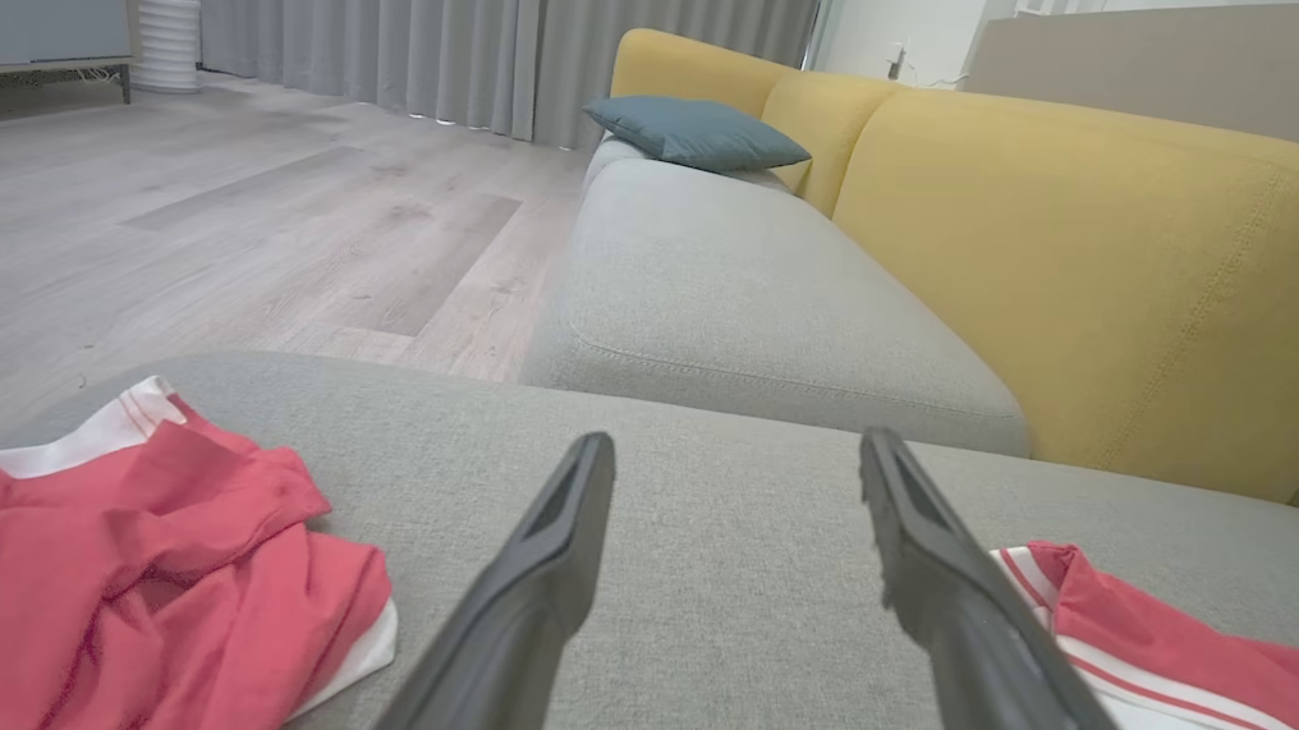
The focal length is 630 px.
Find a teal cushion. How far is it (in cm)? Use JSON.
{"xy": [696, 133], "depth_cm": 158.9}
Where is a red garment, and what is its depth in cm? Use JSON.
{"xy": [138, 606], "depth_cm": 17.4}
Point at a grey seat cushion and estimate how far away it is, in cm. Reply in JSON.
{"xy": [724, 308], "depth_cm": 67.9}
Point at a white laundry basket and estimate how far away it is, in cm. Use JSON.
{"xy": [166, 69], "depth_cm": 240.0}
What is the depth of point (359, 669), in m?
0.208
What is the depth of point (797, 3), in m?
3.296
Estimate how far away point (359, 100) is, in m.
3.241
